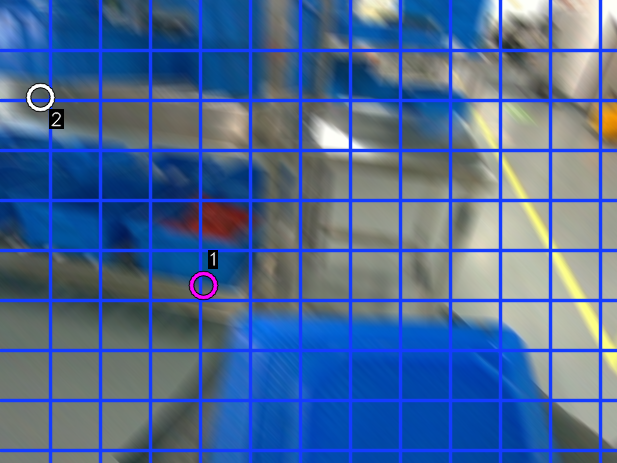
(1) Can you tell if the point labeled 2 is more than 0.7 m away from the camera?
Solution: Yes
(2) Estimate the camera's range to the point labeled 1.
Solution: 1.21 m
